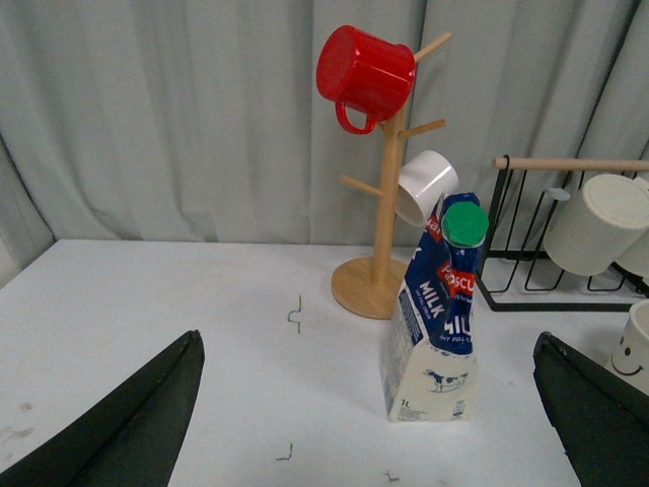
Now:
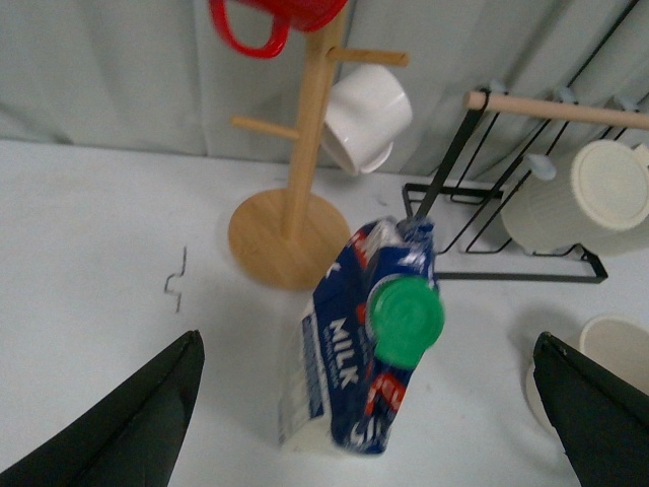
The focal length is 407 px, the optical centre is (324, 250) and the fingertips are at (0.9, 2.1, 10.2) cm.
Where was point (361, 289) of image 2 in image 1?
[438, 257]
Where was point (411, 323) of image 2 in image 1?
[467, 222]
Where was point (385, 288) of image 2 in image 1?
[450, 209]
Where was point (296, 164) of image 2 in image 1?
[381, 216]
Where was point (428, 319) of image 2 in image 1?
[479, 221]
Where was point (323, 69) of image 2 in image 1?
[396, 145]
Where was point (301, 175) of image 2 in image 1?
[385, 225]
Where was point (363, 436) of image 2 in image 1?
[452, 328]
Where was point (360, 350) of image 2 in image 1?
[443, 294]
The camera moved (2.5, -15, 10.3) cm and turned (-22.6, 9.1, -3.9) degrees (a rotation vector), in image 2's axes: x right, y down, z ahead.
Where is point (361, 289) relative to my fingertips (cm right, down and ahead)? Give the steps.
In image 1: (438, 257)
Lens distortion: small
Without the rotation = (438, 257) rotated by (22.6, -9.1, 3.9) degrees = (380, 97)
Disparity in y = 97 - 289 = -192 px
Pixels from centre = 97 - 250 = -153 px
Depth = (focal length · move down - pixels from centre · move ahead) / disparity = (407 · (-15) - (-153) · 10.3) / (-192) = (-6105 - (-1575.9)) / (-192) = -4529.1 / (-192) = 23.6 cm
Right of the camera = (x - centre x) · depth / focal length = (361 - 324) · 23.6 / 407 = 2.1 cm
Down from the camera = (y - centre y) · depth / focal length = (289 - 250) · 23.6 / 407 = 2.3 cm
From the fingertips = (right, down, depth) - fingertips = (2.1, 2.3, 23.6) - (0.9, 2.1, 10.2) = (1.2, 0.2, 13.4) cm
Between the fingers? no
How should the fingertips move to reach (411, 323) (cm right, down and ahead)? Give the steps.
In image 1: (467, 222)
Lens distortion: small
Without the rotation = (467, 222) rotated by (22.6, -9.1, 3.9) degrees = (415, 61)
Disparity in y = 61 - 323 = -262 px
Pixels from centre = 61 - 250 = -189 px
Depth = (focal length · move down - pixels from centre · move ahead) / disparity = (407 · (-15) - (-189) · 10.3) / (-262) = (-6105 - (-1946.7)) / (-262) = -4158.3 / (-262) = 15.9 cm
Right of the camera = (x - centre x) · depth / focal length = (411 - 324) · 15.9 / 407 = 3.4 cm
Down from the camera = (y - centre y) · depth / focal length = (323 - 250) · 15.9 / 407 = 2.9 cm
From the fingertips = (right, down, depth) - fingertips = (3.4, 2.9, 15.9) - (0.9, 2.1, 10.2) = (2.5, 0.8, 5.7) cm
Between the fingers? no
